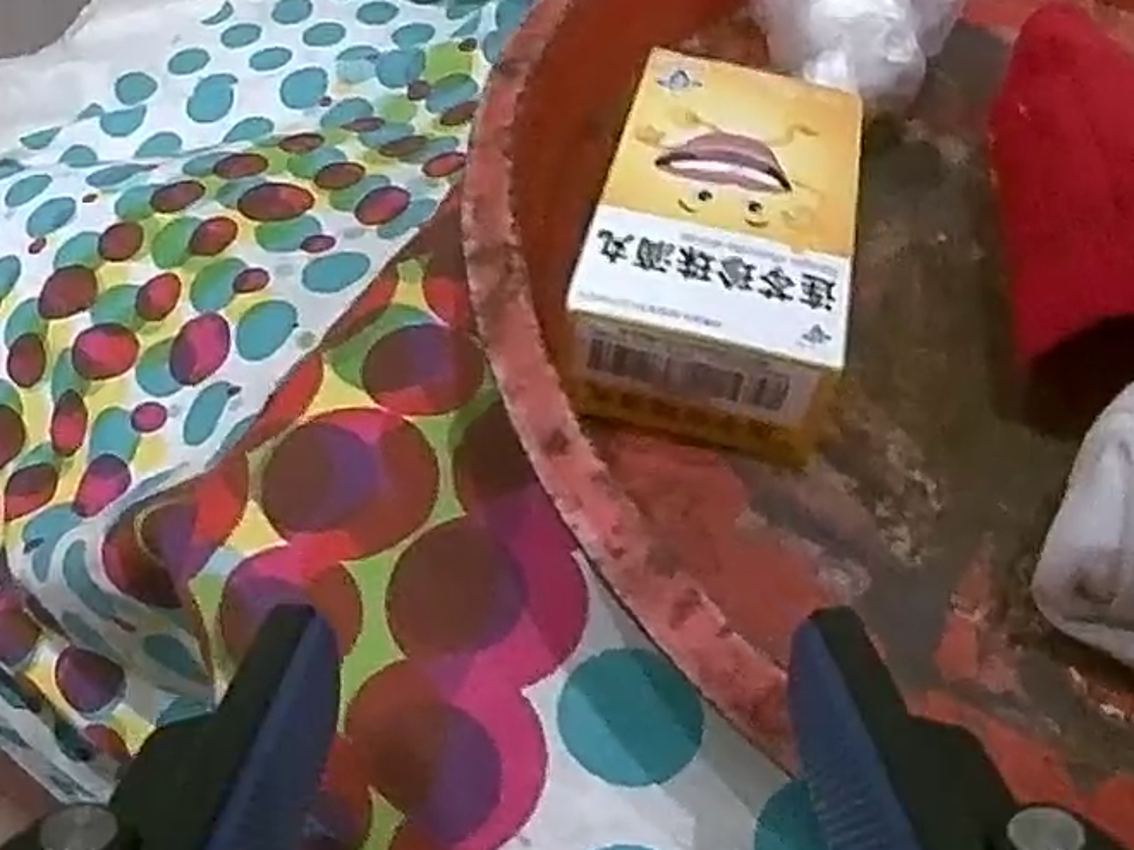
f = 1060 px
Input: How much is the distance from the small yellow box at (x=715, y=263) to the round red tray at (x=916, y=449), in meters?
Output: 0.057 meters
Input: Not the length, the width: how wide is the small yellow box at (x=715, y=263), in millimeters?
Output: 50 millimeters
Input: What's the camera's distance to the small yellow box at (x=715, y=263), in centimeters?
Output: 19.3 centimeters
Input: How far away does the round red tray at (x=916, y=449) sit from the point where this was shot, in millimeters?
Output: 204 millimeters
